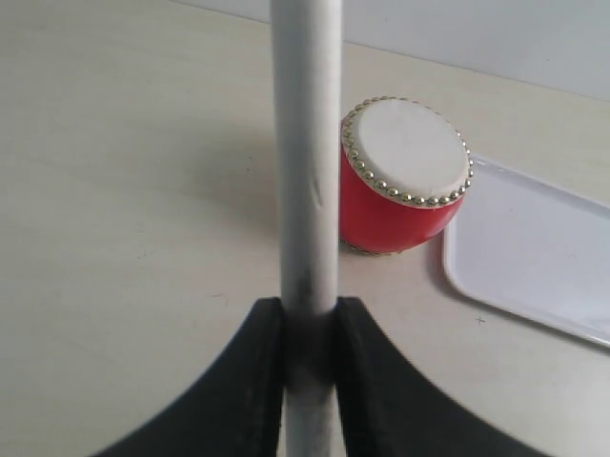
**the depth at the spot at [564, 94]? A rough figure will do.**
71 centimetres

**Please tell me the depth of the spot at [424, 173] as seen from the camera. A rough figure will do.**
39 centimetres

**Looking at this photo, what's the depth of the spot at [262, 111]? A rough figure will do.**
53 centimetres

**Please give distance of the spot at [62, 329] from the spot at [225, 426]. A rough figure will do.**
34 centimetres

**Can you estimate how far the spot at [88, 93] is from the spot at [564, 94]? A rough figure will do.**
65 centimetres

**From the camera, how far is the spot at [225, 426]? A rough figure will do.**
7 centimetres

